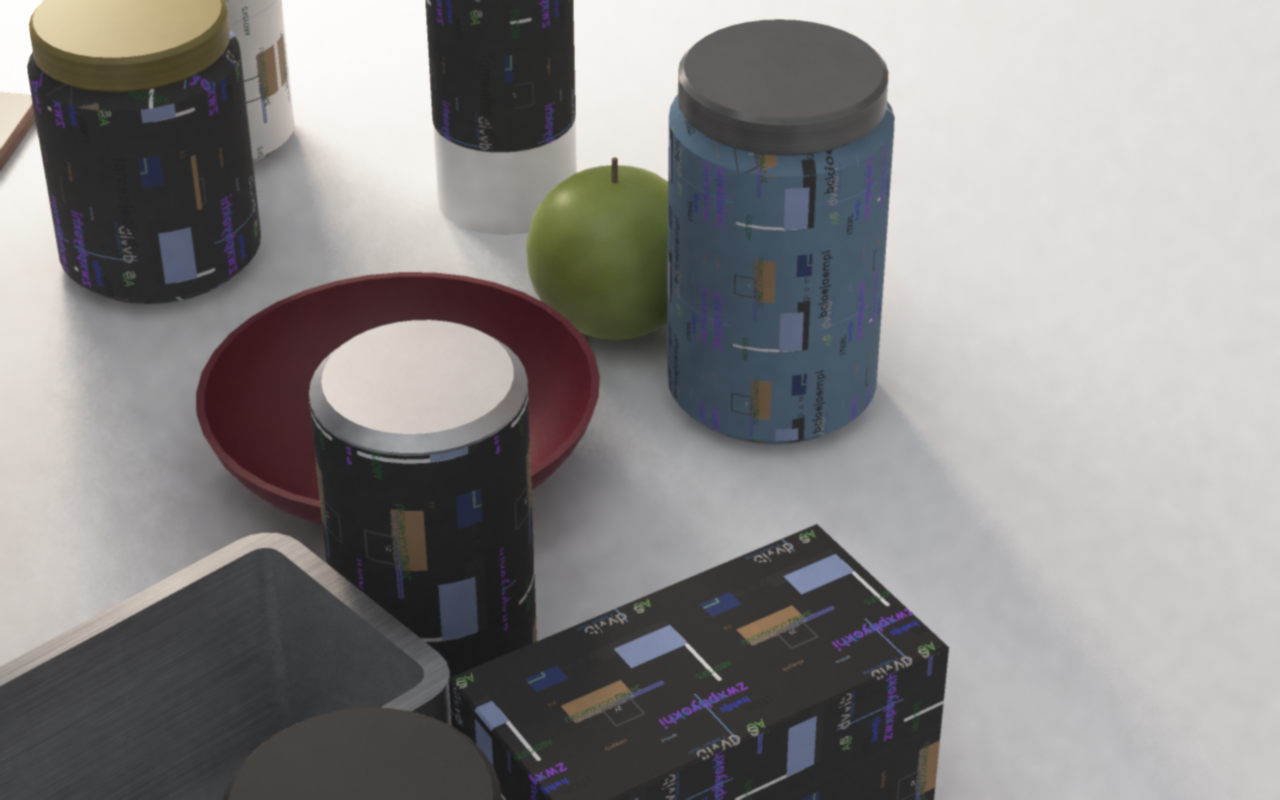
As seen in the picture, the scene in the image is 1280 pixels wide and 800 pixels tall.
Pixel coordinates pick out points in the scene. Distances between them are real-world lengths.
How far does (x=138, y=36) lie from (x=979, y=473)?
356 millimetres

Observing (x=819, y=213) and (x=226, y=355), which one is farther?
(x=226, y=355)

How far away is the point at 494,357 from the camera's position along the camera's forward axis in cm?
75.2

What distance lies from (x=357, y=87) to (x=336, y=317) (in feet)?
0.720

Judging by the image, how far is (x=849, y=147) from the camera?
0.846 metres

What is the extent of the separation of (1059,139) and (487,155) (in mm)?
262

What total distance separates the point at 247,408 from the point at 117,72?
5.39 inches

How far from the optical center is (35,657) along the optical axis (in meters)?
0.708

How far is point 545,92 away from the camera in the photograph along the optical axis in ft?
3.268

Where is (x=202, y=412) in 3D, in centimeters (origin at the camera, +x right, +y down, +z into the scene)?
(-15.5, 0.4, 87.4)

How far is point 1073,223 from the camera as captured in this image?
1.036m

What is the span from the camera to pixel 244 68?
1040 millimetres

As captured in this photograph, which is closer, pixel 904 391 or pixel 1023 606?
pixel 1023 606

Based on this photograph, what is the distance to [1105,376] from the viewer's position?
949 mm

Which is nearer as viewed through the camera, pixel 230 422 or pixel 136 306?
pixel 230 422

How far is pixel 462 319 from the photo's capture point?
0.943 m

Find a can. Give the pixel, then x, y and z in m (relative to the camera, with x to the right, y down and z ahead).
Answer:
(430, 483), at (-0.062, 0.025, 0.728)

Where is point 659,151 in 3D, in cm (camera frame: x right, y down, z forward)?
(0.9, -10.9, 108.3)
